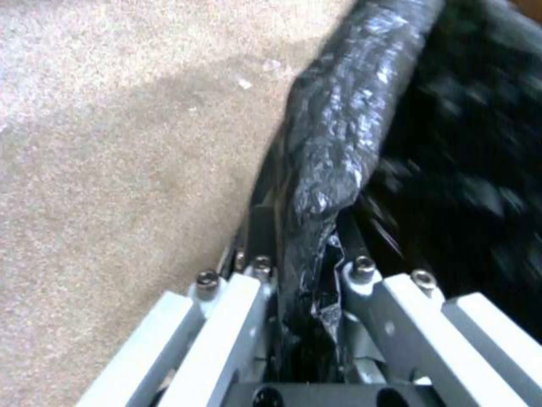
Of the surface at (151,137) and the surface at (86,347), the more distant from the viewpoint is the surface at (151,137).
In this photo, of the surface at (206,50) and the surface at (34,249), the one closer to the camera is the surface at (34,249).
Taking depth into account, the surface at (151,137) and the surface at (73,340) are 0.186 meters apart.
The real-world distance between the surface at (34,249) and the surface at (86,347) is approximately 0.088 meters.
